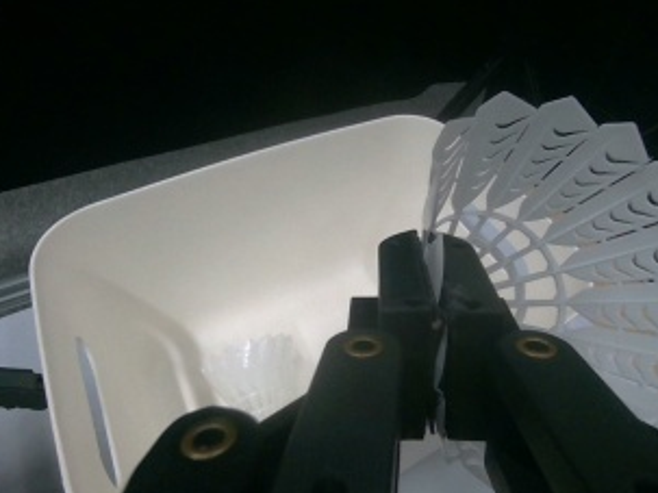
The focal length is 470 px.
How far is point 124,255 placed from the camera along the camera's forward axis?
0.30 meters

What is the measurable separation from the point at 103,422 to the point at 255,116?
1.18 metres

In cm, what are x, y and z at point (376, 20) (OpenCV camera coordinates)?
(12.9, -60.3, 124.9)

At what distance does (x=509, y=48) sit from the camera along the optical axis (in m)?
1.35

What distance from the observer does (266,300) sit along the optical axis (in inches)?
15.42

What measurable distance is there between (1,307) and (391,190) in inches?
46.33

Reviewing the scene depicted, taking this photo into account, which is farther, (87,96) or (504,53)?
(504,53)

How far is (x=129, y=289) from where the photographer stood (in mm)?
321

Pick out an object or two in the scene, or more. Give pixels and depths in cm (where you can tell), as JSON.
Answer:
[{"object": "white bin", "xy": [133, 270], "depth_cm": 31.2}, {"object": "white plastic shuttlecock", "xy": [587, 248]}]

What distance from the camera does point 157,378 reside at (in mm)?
340

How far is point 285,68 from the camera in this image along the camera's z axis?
4.141ft

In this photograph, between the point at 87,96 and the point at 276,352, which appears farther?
the point at 87,96

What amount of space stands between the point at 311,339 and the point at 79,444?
7.93 inches

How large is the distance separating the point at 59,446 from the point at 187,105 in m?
1.17

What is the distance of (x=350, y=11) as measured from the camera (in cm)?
120.6

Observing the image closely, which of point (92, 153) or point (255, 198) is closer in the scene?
point (255, 198)

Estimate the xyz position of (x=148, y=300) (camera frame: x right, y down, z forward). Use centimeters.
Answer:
(-12.3, 3.7, 33.8)

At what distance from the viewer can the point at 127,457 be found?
24.6 centimetres
